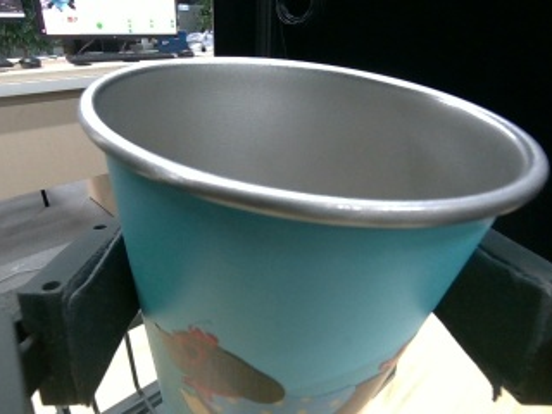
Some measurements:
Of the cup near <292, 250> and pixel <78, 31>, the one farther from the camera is pixel <78, 31>.
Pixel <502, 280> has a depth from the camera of 0.08 m.
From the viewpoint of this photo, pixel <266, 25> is 1.16 m away.
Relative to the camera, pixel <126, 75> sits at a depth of 0.08 m.
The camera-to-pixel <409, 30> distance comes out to 0.84 m.
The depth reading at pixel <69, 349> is 0.06 m.
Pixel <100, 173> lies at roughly 1.55 m from the camera.
